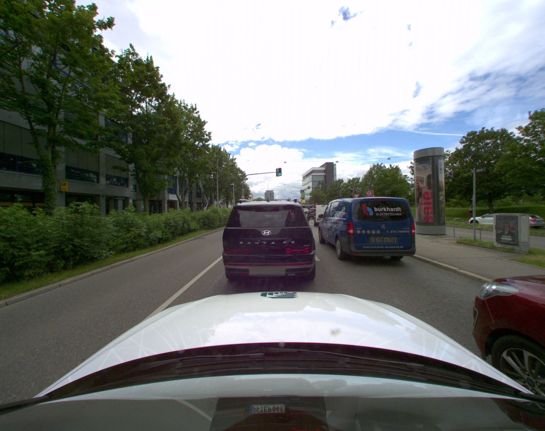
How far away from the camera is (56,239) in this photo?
5642 millimetres

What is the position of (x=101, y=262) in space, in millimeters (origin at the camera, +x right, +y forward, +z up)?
(-5127, 6803, -1386)

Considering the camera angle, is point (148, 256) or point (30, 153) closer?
point (148, 256)

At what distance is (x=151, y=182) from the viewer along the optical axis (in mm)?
18227

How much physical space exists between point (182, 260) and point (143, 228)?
3.14 metres

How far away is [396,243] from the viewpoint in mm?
5716

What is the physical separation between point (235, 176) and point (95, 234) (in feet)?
142

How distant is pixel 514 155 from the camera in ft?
73.8

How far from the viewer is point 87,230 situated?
660cm

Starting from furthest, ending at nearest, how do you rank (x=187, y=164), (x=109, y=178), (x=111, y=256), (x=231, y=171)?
(x=231, y=171) > (x=187, y=164) > (x=109, y=178) > (x=111, y=256)

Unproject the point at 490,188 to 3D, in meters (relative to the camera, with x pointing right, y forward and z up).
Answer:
(29.24, 29.12, 3.57)

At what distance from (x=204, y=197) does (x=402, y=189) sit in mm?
38033

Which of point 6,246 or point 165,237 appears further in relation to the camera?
point 165,237

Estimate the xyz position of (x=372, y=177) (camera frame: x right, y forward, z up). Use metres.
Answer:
(27.80, 60.47, 10.44)

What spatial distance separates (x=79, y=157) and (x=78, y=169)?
3.03ft

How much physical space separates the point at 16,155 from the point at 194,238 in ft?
38.7

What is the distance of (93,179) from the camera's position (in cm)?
1915

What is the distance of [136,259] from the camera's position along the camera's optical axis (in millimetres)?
7672

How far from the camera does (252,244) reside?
3.89 m

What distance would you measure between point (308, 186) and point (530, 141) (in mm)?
31253

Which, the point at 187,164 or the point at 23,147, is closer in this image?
the point at 23,147

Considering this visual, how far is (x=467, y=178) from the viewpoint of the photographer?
3261cm

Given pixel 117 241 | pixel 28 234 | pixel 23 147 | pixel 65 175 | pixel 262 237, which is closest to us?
pixel 262 237
